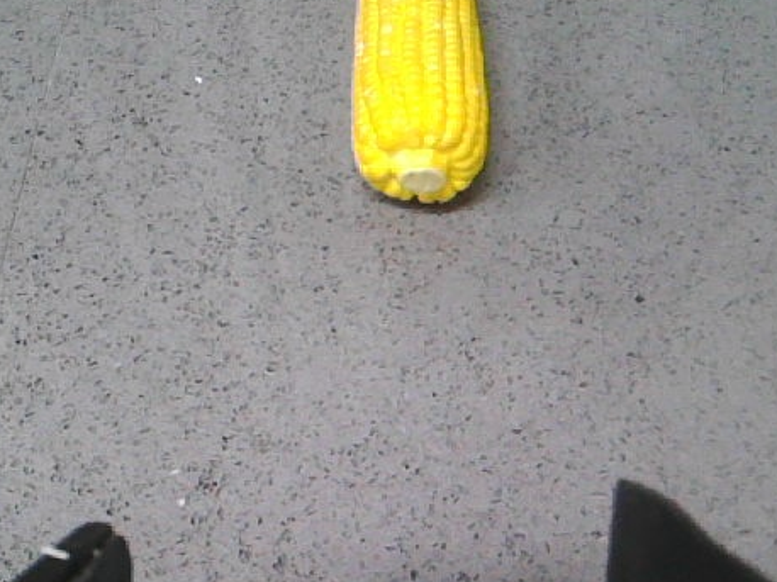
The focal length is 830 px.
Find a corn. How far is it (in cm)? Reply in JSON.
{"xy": [419, 67], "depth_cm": 30.5}
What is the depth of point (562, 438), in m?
0.282
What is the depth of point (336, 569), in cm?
25.9
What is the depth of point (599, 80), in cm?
36.6
